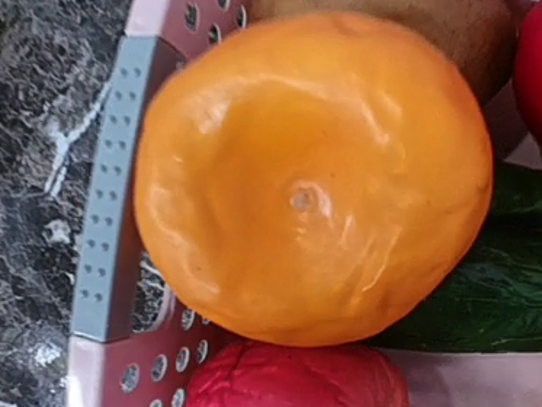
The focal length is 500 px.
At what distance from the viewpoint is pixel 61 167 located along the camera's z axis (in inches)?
8.73

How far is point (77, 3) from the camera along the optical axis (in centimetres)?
23.1

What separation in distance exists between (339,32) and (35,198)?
186 mm

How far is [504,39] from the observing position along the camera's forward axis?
136 millimetres

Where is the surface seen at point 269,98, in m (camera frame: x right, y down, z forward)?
(0.000, -0.020, 0.094)

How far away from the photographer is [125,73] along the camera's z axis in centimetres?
12.2

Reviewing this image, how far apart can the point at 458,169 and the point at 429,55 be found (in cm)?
2.3

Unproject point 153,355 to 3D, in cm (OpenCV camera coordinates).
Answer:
(-3.4, 4.4, 13.8)

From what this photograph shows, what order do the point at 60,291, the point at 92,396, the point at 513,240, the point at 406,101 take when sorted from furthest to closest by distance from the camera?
the point at 60,291
the point at 513,240
the point at 92,396
the point at 406,101

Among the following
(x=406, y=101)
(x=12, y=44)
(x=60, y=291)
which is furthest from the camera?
(x=12, y=44)

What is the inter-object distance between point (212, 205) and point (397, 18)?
76mm

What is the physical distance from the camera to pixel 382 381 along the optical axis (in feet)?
0.439

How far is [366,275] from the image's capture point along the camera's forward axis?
9.9 centimetres

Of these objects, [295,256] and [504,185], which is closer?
[295,256]

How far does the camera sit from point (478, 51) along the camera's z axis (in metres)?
0.132

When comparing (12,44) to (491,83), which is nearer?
(491,83)

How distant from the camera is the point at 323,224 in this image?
100mm

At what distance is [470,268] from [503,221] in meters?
0.026

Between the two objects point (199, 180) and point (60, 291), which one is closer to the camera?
point (199, 180)

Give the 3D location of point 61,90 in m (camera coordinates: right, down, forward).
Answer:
(-0.103, -0.055, 0.227)

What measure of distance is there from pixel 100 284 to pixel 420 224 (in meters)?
0.076

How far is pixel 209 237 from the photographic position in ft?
0.336

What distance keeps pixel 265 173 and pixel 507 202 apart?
0.089 meters
